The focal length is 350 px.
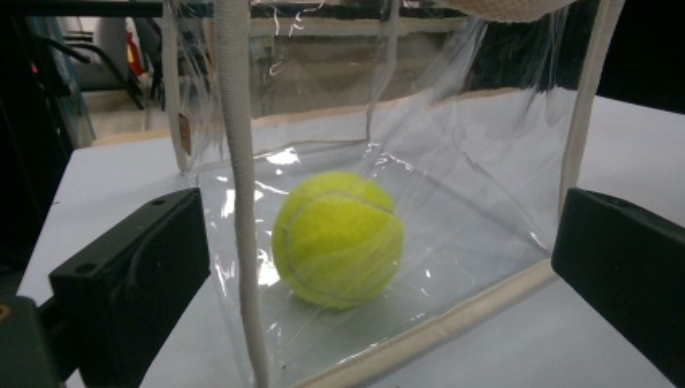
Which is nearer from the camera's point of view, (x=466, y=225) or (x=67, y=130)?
(x=466, y=225)

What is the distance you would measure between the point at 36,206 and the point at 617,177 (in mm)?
1401

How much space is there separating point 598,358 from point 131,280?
199 millimetres

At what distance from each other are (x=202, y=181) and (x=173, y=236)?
248 millimetres

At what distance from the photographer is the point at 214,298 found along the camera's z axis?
199mm

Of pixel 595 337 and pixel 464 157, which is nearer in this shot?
pixel 595 337

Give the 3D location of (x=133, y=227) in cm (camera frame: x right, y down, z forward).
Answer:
(-4.1, 0.7, 6.9)

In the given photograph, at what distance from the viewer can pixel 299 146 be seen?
38.5 centimetres

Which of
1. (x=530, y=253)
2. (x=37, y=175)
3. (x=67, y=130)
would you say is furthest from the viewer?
(x=67, y=130)

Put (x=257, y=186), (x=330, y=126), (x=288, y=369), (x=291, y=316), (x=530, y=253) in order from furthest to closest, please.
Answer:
1. (x=330, y=126)
2. (x=257, y=186)
3. (x=530, y=253)
4. (x=291, y=316)
5. (x=288, y=369)

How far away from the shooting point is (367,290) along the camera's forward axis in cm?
19.8

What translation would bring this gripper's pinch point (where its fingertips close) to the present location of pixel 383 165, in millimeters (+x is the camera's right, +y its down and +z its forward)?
(31, -31, 241)

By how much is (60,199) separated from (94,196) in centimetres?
2.4

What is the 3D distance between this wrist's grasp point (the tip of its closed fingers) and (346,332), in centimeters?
9.6

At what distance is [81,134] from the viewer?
1.43m

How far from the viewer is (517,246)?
9.57 inches

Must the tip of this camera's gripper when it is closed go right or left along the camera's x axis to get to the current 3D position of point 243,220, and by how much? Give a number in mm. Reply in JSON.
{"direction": "left", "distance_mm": 32}

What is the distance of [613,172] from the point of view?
0.36 meters

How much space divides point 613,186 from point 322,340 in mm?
324

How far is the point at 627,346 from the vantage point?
0.17 metres

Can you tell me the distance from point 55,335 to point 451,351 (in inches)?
6.18

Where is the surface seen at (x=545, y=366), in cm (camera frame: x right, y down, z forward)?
(9.3, 7.9, 16.0)

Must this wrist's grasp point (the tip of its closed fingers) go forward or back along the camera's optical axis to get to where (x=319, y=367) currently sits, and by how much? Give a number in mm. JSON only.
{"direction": "forward", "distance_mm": 49}

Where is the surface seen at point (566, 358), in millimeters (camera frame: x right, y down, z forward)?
(106, 77, 164)

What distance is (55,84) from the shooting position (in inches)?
49.21

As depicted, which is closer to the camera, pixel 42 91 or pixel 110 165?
pixel 110 165

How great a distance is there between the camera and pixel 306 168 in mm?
338
